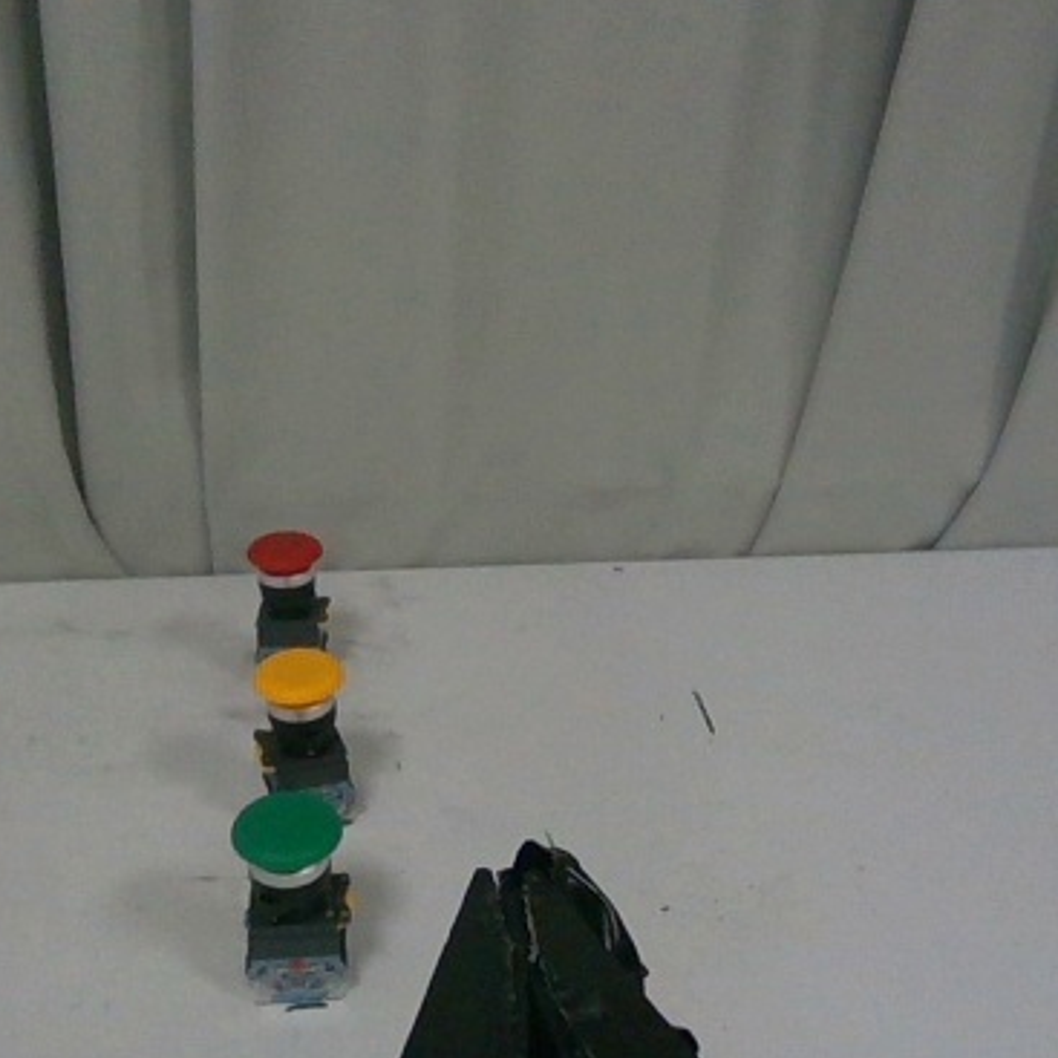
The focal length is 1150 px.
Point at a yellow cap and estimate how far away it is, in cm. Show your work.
Location: (295, 678)
Edges: (255, 678), (344, 678)
Size in pixels = 344 - 255 = 89 px
Physical size ≈ 3.7 cm
Depth = focal length × physical size / size in pixels = 1150 × 3.7 / 89 = 47.8 cm
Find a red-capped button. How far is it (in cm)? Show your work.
Location: (283, 554)
Edges: (249, 553), (321, 553)
Size in pixels = 321 - 249 = 72 px
Physical size ≈ 3.6 cm
Depth = focal length × physical size / size in pixels = 1150 × 3.6 / 72 = 57.5 cm
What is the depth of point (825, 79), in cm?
55.3
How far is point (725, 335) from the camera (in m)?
0.619
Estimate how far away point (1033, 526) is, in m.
0.702
